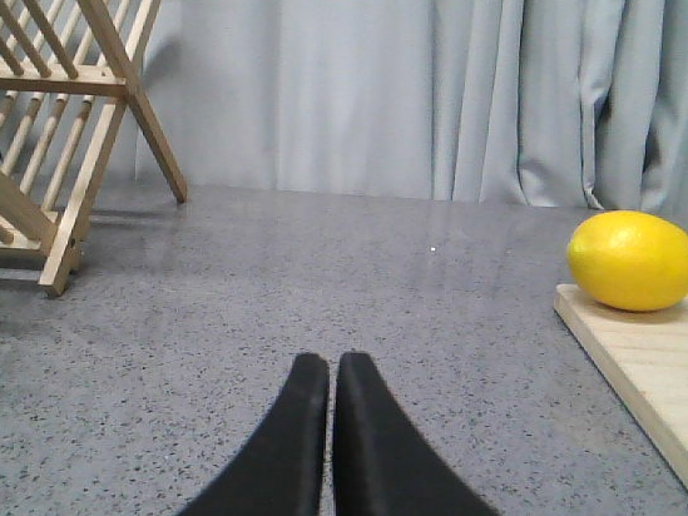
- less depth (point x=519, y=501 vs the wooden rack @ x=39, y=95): Point x=519, y=501
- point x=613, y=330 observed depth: 37.8 cm
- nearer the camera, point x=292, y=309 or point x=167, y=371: Point x=167, y=371
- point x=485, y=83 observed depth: 70.8 cm
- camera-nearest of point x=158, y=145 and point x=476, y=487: Point x=476, y=487
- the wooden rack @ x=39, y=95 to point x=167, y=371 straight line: 30.4 cm
